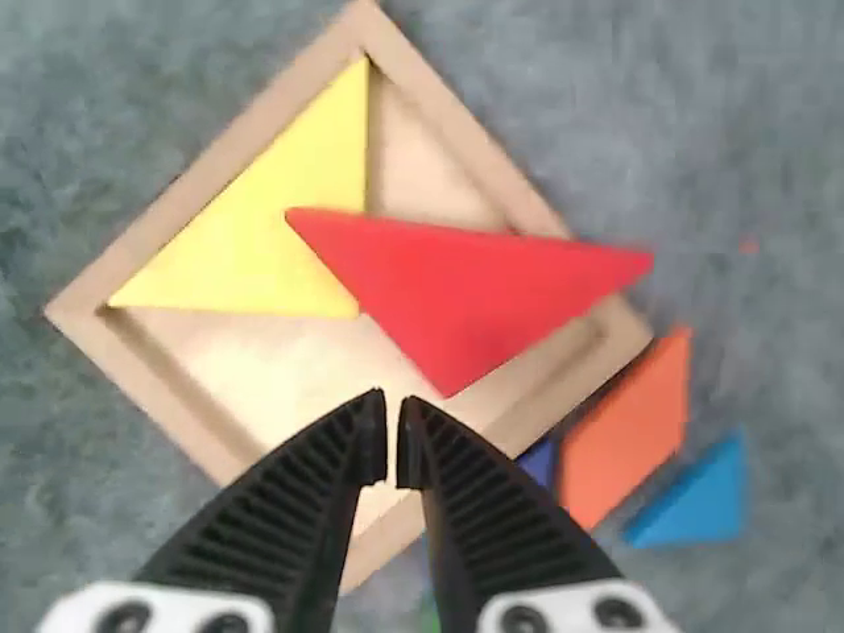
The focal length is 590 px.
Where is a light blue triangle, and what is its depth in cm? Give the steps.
Pixel: (699, 499)
Edges: (675, 478), (731, 537)
Apparent size = sqrt((731 - 675)^2 + (537 - 478)^2) = 81 px
Real size ≈ 2.4 cm
Depth = focal length * real size / apparent size = 590 * 2.4 / 81 = 17.5 cm
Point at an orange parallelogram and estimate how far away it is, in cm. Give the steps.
Pixel: (627, 427)
Edges: (601, 392), (665, 463)
Apparent size = sqrt((665 - 601)^2 + (463 - 392)^2) = 96 px
Real size ≈ 2.8 cm
Depth = focal length * real size / apparent size = 590 * 2.8 / 96 = 17.2 cm
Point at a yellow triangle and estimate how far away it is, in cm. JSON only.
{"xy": [265, 224], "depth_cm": 15.9}
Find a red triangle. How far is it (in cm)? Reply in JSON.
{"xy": [462, 292], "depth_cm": 15.9}
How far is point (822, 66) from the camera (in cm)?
16.8
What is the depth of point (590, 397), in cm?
18.1
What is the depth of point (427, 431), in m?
0.115
